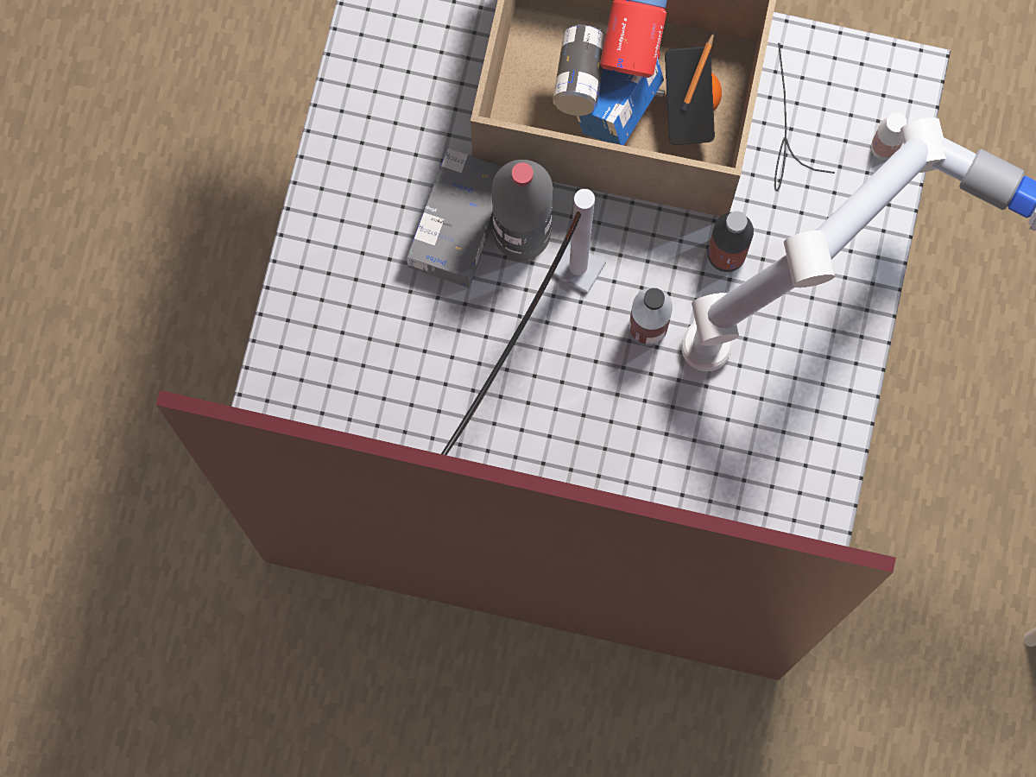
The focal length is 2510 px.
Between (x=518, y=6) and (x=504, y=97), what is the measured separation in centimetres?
15.1

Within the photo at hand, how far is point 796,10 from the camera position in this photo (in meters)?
4.870

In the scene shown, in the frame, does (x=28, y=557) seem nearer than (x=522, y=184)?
No

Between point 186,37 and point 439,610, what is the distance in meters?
1.219

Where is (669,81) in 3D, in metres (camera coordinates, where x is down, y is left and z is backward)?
(-0.462, -0.228, -3.781)

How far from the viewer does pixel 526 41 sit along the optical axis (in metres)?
3.903

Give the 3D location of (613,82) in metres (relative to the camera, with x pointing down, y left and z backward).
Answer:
(-0.456, -0.142, -3.741)

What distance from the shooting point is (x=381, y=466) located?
3.310m

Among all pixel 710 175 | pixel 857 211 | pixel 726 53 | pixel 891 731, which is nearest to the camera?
pixel 857 211

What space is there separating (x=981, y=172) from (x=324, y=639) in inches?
65.54

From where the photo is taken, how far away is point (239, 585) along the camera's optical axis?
4.635 metres

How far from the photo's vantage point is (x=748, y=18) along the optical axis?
3.825 m

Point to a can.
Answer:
[579, 70]

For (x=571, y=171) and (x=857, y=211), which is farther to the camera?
(x=571, y=171)

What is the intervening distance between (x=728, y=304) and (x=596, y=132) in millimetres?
389

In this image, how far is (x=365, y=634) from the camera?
461.6 centimetres

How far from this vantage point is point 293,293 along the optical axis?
3.821m

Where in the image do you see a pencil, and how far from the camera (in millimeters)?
(698, 73), 3762 millimeters

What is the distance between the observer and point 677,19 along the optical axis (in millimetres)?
3891
